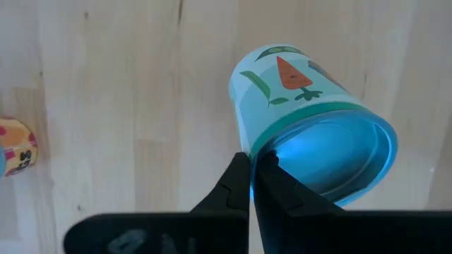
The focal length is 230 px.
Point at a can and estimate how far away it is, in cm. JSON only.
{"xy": [304, 119], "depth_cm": 8.8}
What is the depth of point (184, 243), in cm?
3.5
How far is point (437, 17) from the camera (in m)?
0.178
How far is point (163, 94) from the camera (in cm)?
21.5
